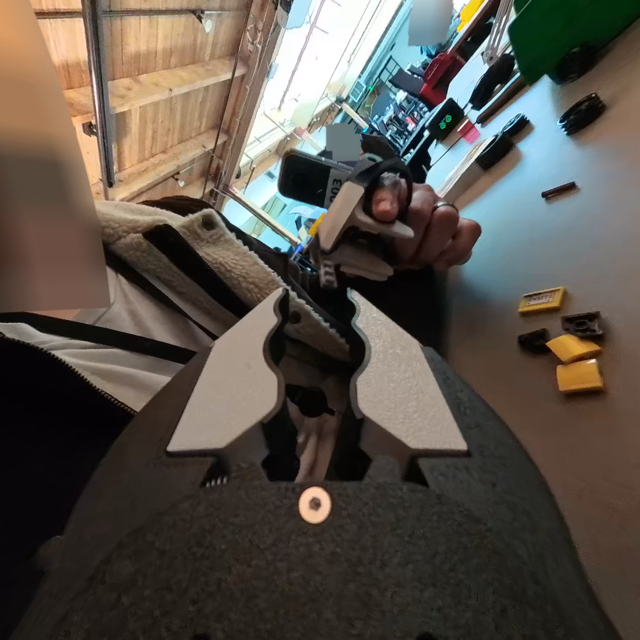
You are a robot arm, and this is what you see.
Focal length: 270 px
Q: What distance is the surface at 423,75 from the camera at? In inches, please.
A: 95.1
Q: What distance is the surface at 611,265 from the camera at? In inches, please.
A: 6.2
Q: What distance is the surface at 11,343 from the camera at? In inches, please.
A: 6.9
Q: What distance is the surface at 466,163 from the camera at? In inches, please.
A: 15.6
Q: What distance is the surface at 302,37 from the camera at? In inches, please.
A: 175.7
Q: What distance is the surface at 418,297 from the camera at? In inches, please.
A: 11.4
